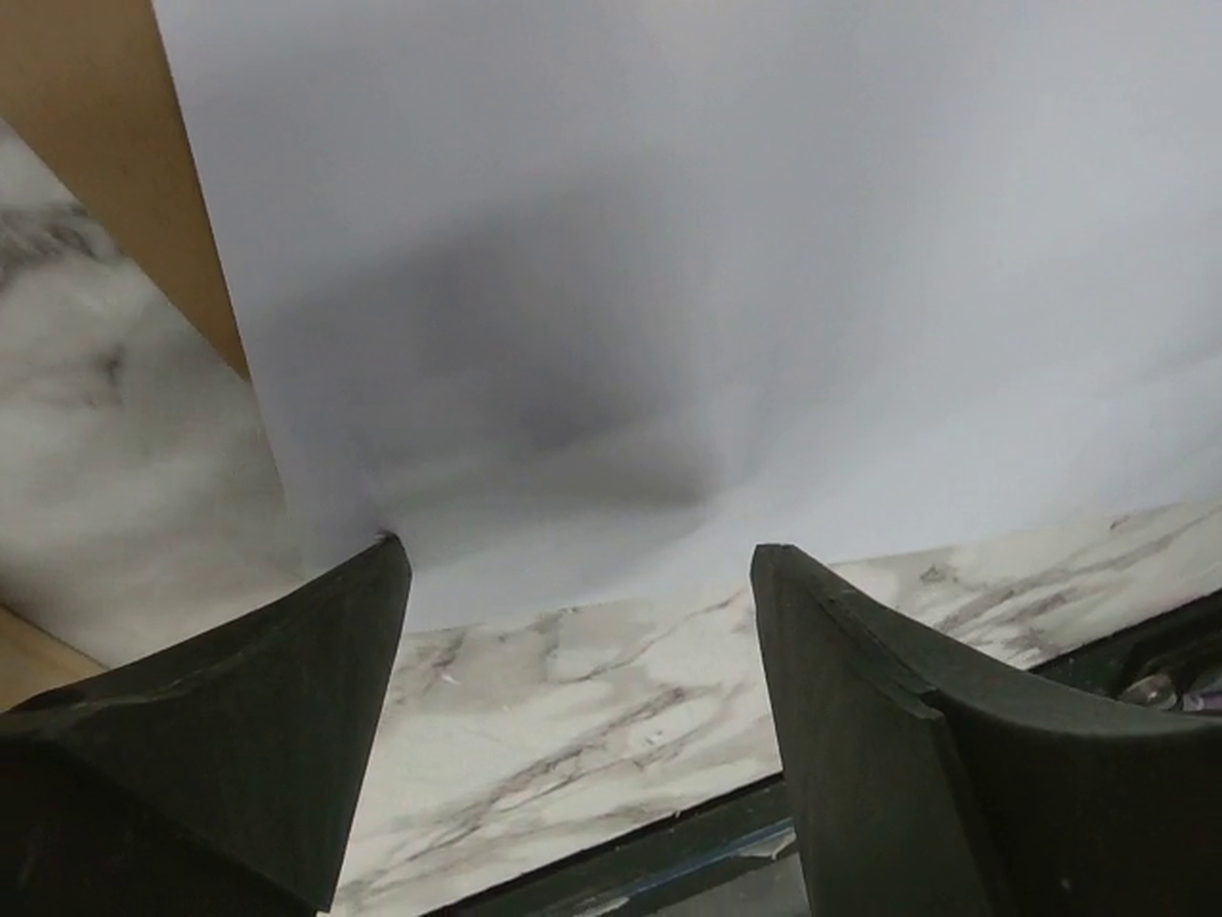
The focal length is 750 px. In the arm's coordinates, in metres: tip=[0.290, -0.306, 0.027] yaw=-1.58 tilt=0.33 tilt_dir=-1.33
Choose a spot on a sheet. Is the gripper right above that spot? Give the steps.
Sheet: at (621, 291)
Going straight down, the gripper lands at: (567, 519)
Error right in the image ≈ 0.012 m
Error up in the image ≈ 0.054 m
Image right, in the arm's axes = (cos(yaw), sin(yaw)) = (cos(-1.58), sin(-1.58)) = (-0.009, -1.000)
Image up, in the arm's axes = (-sin(yaw), cos(yaw)) = (1.000, -0.009)
Move = error right × image right + error up × image up = 0.012 × (-0.009, -1.000) + 0.054 × (1.000, -0.009) = (0.054, -0.012) m
Goal = tip + move = (0.290, -0.306) + (0.054, -0.012) = (0.344, -0.318) m
Distance to move = √(0.054² + (-0.012)²) = 0.055 m
Lined up (within 0.02 m)? 0.055 ≥ 0.02, so no
